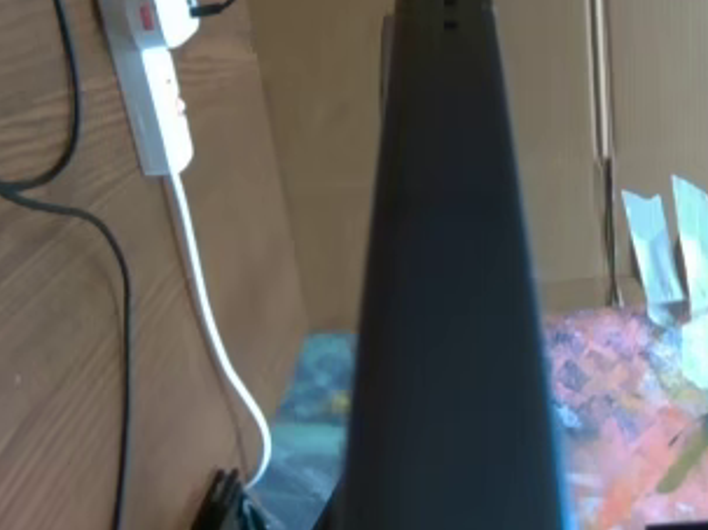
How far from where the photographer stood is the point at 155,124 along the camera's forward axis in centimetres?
61.6

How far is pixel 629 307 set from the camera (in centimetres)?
106.3

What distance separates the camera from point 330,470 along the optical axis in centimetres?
123.5

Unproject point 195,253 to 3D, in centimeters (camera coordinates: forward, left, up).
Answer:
(69.2, 13.7, 1.1)

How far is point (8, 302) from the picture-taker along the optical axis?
17.83 inches

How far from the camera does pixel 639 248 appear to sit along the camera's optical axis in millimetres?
1026

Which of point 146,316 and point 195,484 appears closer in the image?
point 146,316

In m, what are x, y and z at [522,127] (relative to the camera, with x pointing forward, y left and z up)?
(0.982, -0.224, 0.183)

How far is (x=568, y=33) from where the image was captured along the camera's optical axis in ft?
3.04

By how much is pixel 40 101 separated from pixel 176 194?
182 millimetres

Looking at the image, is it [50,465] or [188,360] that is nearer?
[50,465]

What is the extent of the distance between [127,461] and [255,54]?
580mm

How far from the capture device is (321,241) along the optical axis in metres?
1.08

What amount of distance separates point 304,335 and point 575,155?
0.45 metres

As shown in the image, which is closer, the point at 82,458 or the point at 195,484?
the point at 82,458

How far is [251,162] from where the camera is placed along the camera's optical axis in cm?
92.3

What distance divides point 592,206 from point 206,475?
60.8 cm

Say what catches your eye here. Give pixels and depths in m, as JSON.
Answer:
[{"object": "socket", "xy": [157, 108], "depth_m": 0.611}]
